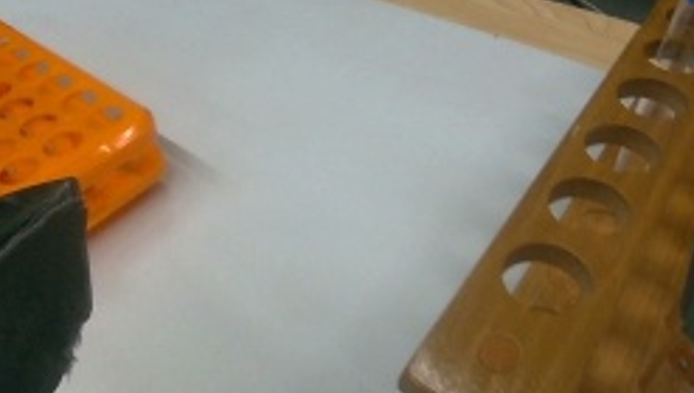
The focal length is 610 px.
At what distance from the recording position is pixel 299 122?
0.346 m

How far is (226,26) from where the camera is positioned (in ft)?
1.391

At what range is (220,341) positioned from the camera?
0.250 metres

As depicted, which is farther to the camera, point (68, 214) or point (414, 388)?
point (414, 388)

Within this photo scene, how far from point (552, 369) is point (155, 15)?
1.294 ft

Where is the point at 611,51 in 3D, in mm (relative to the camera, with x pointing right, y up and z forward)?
(178, 98, 414)

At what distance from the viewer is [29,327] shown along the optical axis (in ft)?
0.235

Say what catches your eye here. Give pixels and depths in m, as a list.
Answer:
- wooden rack [599,254]: 0.166 m

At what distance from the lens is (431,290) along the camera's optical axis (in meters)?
0.263

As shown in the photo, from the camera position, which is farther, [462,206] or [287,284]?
[462,206]

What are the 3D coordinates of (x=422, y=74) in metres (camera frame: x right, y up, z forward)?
(0.046, 0.075, 0.371)

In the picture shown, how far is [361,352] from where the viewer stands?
24.4 centimetres

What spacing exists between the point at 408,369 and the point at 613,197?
0.277ft

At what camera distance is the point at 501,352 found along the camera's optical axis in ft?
0.483

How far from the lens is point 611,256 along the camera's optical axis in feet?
0.540

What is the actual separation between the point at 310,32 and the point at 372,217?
17.6 cm

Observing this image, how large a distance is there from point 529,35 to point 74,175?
321 millimetres

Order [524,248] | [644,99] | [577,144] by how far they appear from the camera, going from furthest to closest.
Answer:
[644,99], [577,144], [524,248]
